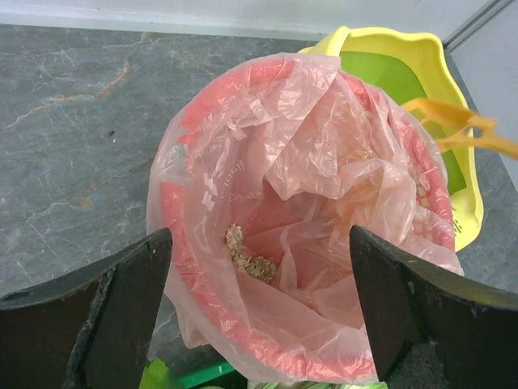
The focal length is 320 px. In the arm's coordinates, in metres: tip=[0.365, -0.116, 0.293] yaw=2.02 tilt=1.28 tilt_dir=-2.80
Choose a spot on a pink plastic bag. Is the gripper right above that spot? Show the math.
Pink plastic bag: pixel (290, 150)
Where the gripper would land: (220, 267)
Error right in the picture ≈ 0.063 m
Error up in the picture ≈ 0.112 m
Picture right, in the arm's axes = (cos(yaw), sin(yaw)) = (cos(2.02), sin(2.02)) = (-0.434, 0.901)
Picture up, in the arm's axes = (-sin(yaw), cos(yaw)) = (-0.901, -0.434)
Move = error right × picture right + error up × picture up = 0.063 × (-0.434, 0.901) + 0.112 × (-0.901, -0.434) = (-0.128, 0.008) m
Target = tip + move = (0.365, -0.116) + (-0.128, 0.008) = (0.237, -0.108) m
Length of the move = √((-0.128)² + 0.008²) = 0.128 m
Lined up (within 0.02 m)? 0.128 ≥ 0.02, so no
